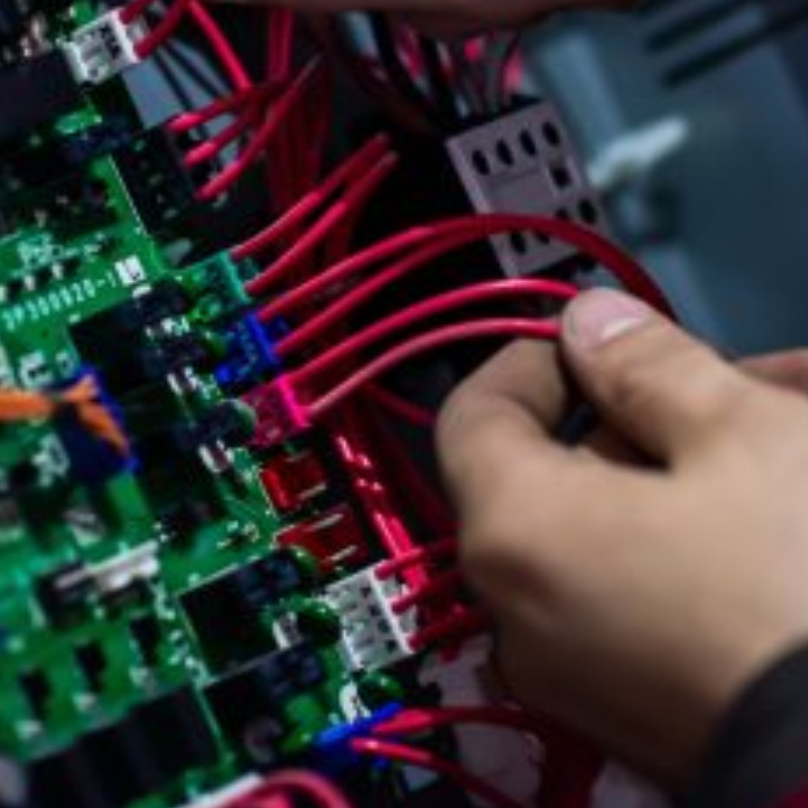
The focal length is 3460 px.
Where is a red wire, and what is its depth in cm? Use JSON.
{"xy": [466, 236], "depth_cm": 72.9}
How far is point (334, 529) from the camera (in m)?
0.723
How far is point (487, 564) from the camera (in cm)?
63.3
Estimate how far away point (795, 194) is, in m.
0.915
